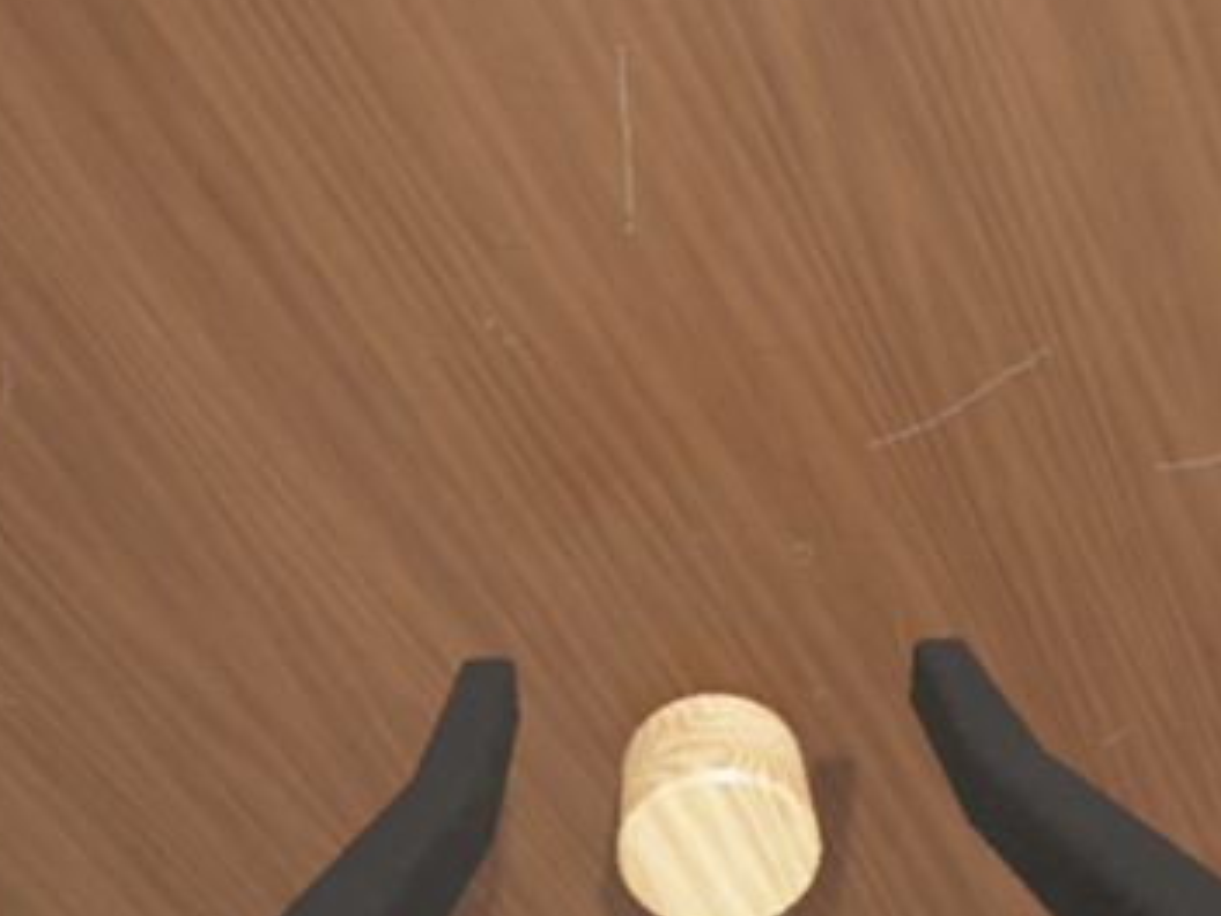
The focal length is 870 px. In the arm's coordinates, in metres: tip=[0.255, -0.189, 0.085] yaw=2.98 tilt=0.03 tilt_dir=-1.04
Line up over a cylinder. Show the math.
Cylinder: at (716, 817)
Where the gripper would land: (702, 570)
Gap right in the picture ≈ 0.001 m
Gap up in the picture ≈ -0.043 m
Picture right, in the arm's axes = (cos(yaw), sin(yaw)) = (cos(2.98), sin(2.98)) = (-0.987, 0.161)
Picture up, in the arm's axes = (-sin(yaw), cos(yaw)) = (-0.161, -0.987)
Move = gap right × picture right + gap up × picture up = 0.001 × (-0.987, 0.161) + (-0.043) × (-0.161, -0.987) = (0.006, 0.043) m
Target = tip + move = (0.255, -0.189) + (0.006, 0.043) = (0.261, -0.146) m
Distance to move = √(0.006² + 0.043²) = 0.043 m
Lined up already (within 0.02 m)? 0.043 ≥ 0.02, so no
